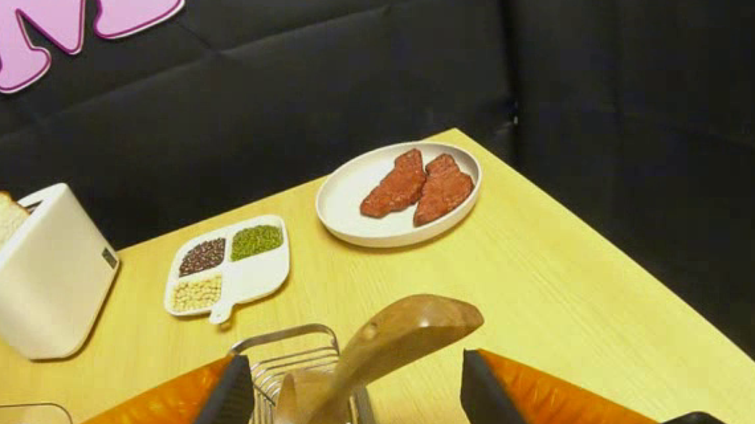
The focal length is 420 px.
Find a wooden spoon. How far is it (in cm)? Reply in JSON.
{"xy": [421, 322], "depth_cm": 11.9}
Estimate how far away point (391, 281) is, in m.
0.407
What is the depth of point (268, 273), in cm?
44.8
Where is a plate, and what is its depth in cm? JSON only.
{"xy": [380, 233], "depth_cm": 46.4}
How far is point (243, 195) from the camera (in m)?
0.746
